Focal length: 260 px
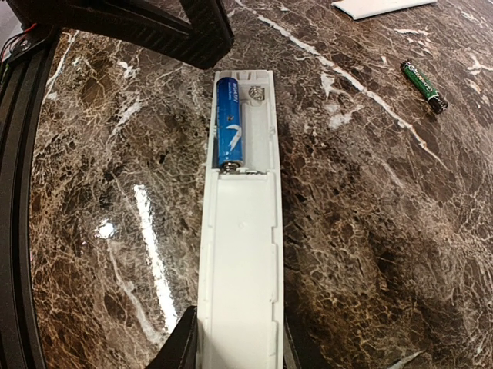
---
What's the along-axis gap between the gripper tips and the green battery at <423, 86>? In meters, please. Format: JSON {"estimate_m": 0.084}
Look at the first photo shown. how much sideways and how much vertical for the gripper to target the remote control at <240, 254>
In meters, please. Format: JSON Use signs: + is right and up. {"right_m": 0.000, "up_m": 0.028}
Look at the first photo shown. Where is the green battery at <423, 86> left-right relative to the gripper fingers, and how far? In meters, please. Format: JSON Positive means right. {"right_m": 0.117}
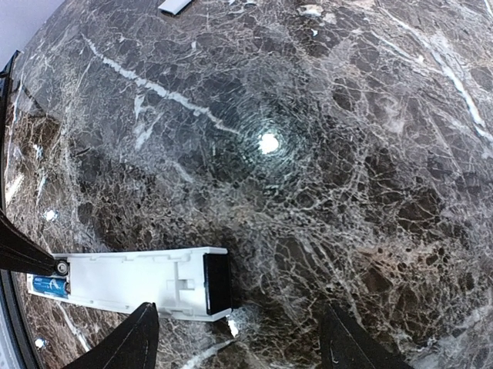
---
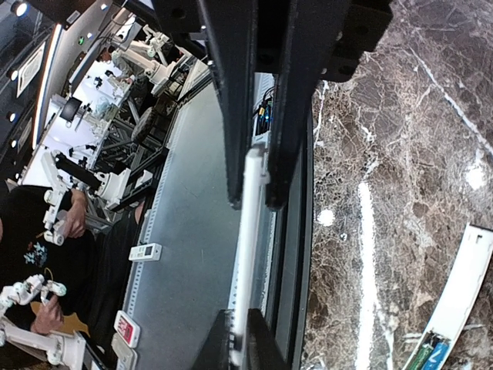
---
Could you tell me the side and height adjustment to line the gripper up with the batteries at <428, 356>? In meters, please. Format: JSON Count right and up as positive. {"right_m": 0.145, "up_m": -0.090}
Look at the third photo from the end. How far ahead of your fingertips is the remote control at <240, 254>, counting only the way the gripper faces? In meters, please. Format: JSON {"estimate_m": 0.007}
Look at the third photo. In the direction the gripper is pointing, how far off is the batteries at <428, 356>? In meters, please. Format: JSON {"estimate_m": 0.005}
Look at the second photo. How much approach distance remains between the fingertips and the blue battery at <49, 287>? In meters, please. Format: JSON {"estimate_m": 0.023}
